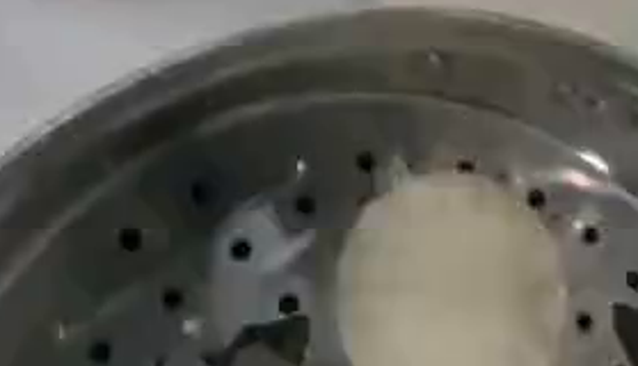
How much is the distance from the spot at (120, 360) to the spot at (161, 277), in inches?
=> Around 1.0 in, point to point.
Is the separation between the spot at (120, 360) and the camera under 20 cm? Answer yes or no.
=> no
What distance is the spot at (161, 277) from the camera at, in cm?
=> The spot at (161, 277) sits about 24.1 cm away.
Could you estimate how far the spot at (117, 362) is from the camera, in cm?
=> 23.7 cm or so.
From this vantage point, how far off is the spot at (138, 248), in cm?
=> Looks like 24.3 cm.
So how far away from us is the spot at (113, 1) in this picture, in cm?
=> Approximately 39.9 cm.
